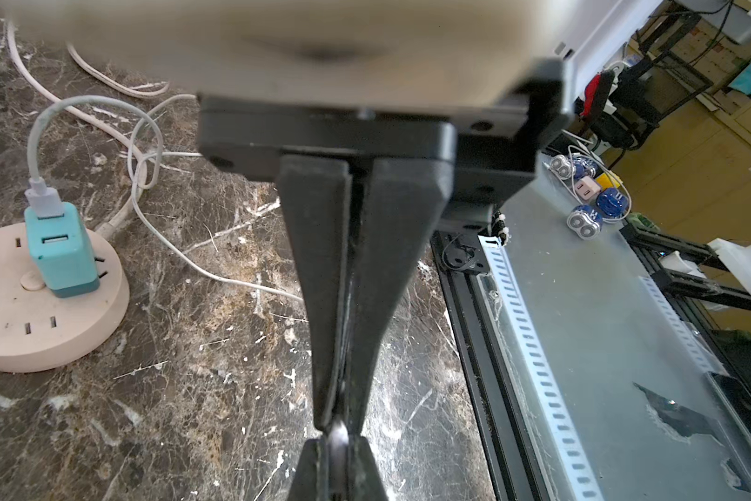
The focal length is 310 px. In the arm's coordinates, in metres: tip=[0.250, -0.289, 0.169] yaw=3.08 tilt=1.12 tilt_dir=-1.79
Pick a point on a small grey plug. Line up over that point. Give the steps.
Small grey plug: at (337, 447)
Spot straight below the gripper: (336, 450)
Error right in the picture ≈ -0.001 m
Error up in the picture ≈ 0.001 m
Picture right, in the arm's axes = (cos(yaw), sin(yaw)) = (cos(3.08), sin(3.08)) = (-0.998, 0.062)
Picture up, in the arm's axes = (-sin(yaw), cos(yaw)) = (-0.062, -0.998)
Move = error right * picture right + error up * picture up = -0.001 * (-0.998, 0.062) + 0.001 * (-0.062, -0.998) = (0.001, -0.001) m
Goal = tip + move = (0.250, -0.289) + (0.001, -0.001) = (0.251, -0.290) m
Length of the move = sqrt(0.001^2 + (-0.001)^2) = 0.001 m
Lined up before moving (within 0.02 m)? 0.001 < 0.02, so yes
